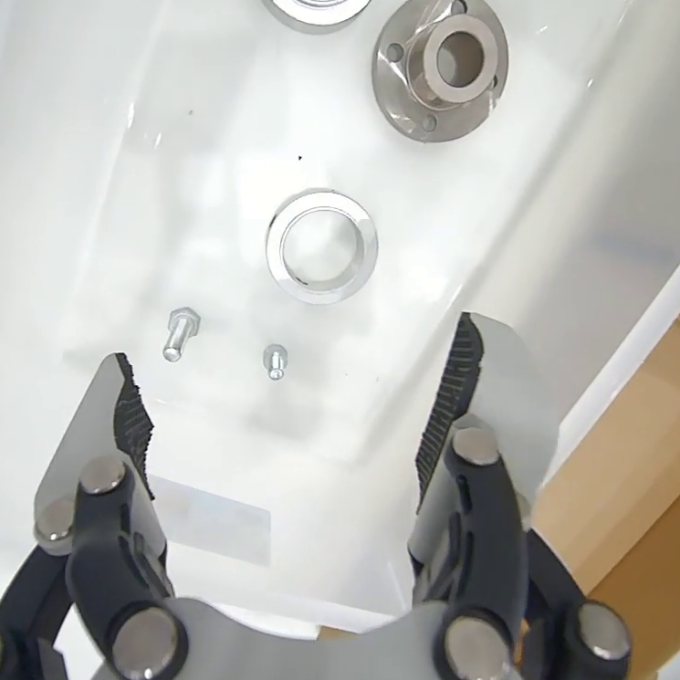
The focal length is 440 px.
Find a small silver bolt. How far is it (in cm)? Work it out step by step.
Location: (182, 323)
Opposite edges: (177, 361), (187, 308)
Size in pixels = sqrt((187 - 177)^2 + (361 - 308)^2) = 54 px
Real size ≈ 2.5 cm
Distance from the camera = focal length * real size / size in pixels = 440 * 2.5 / 54 = 20.4 cm
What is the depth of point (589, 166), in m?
0.20
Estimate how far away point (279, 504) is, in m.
0.27
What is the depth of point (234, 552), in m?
0.17
